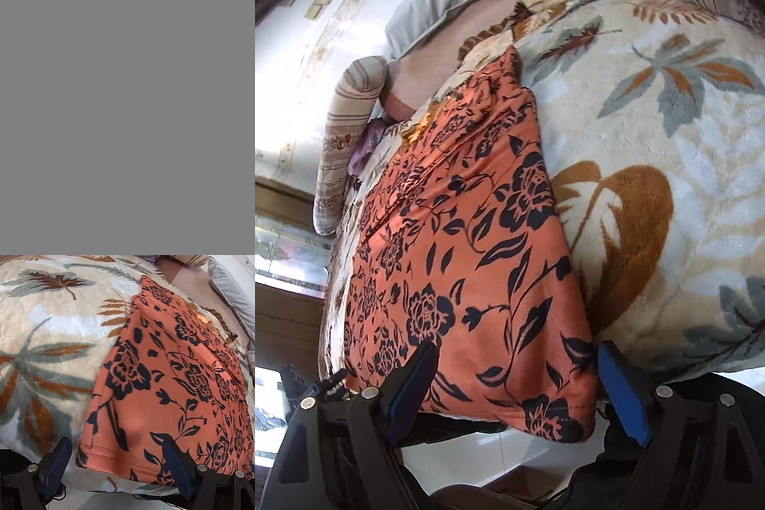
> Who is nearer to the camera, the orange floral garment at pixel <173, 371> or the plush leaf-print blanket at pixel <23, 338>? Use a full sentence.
Of the orange floral garment at pixel <173, 371> and the plush leaf-print blanket at pixel <23, 338>, the one in front from the camera's view is the plush leaf-print blanket.
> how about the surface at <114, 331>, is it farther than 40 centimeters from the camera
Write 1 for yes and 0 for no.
0
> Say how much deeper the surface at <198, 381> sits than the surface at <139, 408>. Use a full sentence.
The difference in camera distance, the surface at <198, 381> minus the surface at <139, 408>, is 7.9 centimeters.
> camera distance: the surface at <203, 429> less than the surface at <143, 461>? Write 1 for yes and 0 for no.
0
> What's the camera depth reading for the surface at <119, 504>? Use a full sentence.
Judging by eye, the surface at <119, 504> is 46.0 centimeters from the camera.
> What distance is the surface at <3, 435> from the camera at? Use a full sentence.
The surface at <3, 435> sits 8.9 centimeters from the camera.
